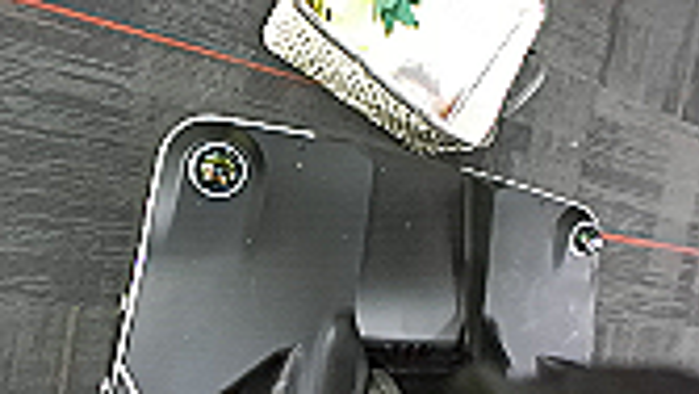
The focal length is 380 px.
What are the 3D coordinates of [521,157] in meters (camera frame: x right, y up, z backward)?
(0.406, 0.094, -0.892)

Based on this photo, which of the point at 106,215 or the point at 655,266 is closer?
the point at 106,215

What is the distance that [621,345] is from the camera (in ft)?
3.645

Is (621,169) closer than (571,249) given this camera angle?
No

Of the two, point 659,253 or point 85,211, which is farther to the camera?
point 659,253

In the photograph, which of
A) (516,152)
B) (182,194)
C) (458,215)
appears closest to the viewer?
(182,194)

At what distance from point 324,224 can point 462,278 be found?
235mm

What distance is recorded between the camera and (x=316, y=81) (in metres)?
0.685

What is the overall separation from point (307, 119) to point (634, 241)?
1025 millimetres

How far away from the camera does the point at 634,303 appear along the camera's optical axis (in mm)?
1117

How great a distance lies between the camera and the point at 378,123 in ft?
2.365

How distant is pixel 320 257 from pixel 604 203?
947mm

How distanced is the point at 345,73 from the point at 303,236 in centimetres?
29.6

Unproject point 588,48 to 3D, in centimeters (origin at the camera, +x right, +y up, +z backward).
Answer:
(59.4, 37.0, -94.3)

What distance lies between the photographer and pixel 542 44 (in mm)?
887

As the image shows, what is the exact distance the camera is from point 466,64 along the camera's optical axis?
2.249ft

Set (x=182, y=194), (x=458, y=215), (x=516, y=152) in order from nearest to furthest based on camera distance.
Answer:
(x=182, y=194) → (x=458, y=215) → (x=516, y=152)

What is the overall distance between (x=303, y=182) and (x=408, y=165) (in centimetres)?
17.6

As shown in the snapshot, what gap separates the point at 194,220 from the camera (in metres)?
0.363

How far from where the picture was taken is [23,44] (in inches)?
20.23

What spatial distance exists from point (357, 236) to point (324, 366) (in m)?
0.148

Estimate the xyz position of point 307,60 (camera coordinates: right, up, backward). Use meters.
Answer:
(-0.068, 0.219, -0.610)

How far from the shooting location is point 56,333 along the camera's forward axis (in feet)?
1.814
